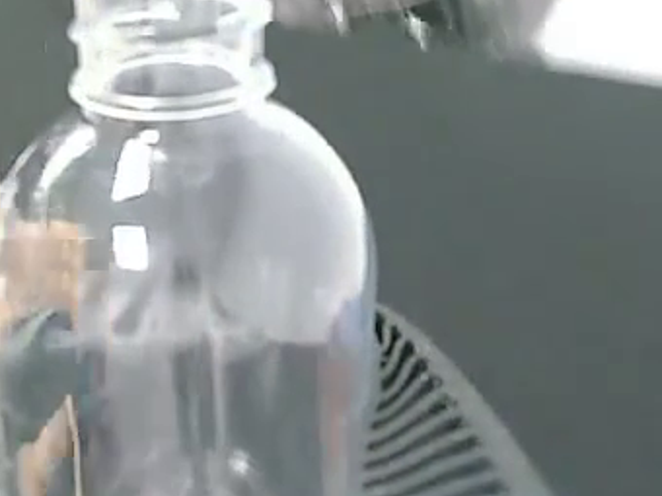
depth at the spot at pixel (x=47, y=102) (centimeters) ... 38.3
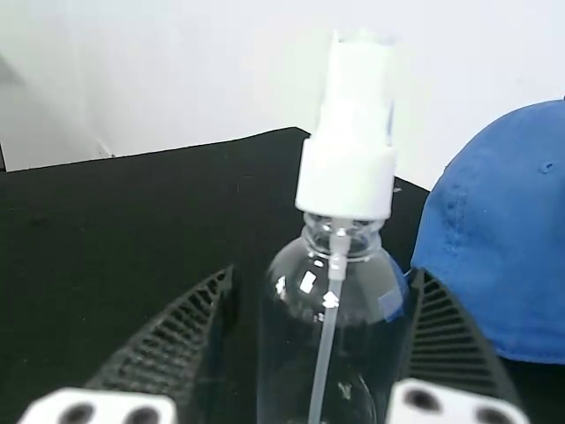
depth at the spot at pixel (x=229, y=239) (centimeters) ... 29.9
